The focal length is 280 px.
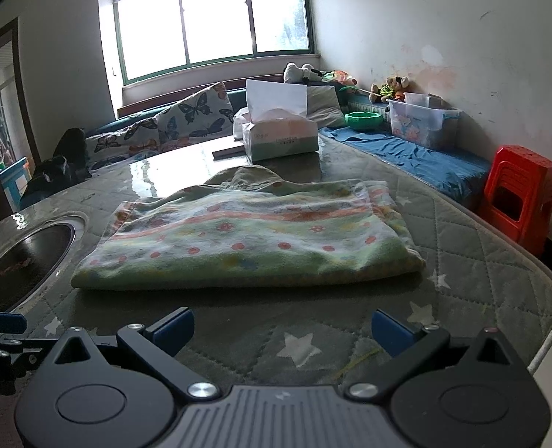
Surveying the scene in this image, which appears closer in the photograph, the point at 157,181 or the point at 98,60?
the point at 157,181

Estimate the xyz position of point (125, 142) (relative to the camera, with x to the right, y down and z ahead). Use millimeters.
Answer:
(-1063, -599, 1683)

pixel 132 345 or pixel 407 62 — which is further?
pixel 407 62

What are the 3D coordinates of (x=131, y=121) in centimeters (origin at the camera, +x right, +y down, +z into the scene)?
(-108.1, -78.6, 176.1)

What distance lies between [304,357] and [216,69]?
112.50 inches

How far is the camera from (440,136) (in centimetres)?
133.8

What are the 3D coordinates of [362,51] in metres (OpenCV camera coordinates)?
(0.746, -1.547, 1.998)

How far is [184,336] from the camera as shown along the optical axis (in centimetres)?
11.0

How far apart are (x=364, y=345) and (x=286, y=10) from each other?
338.3 cm

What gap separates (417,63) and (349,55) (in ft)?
2.878

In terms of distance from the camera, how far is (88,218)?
0.372 meters

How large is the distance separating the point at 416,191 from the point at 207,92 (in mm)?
1879

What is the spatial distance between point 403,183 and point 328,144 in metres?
0.211

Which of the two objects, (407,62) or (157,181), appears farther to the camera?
(407,62)

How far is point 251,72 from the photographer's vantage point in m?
2.526

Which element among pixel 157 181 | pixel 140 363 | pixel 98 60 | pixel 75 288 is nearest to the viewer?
pixel 140 363

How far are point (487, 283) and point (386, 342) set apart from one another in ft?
0.472

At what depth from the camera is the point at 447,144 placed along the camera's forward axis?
1384 mm

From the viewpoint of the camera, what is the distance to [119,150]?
1.679m

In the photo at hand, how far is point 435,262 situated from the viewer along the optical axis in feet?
0.668

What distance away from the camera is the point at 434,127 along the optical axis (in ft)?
4.344

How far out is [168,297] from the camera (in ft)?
0.673

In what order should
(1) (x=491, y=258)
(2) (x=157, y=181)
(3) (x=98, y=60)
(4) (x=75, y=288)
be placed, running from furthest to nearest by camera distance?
(3) (x=98, y=60) > (2) (x=157, y=181) > (4) (x=75, y=288) > (1) (x=491, y=258)
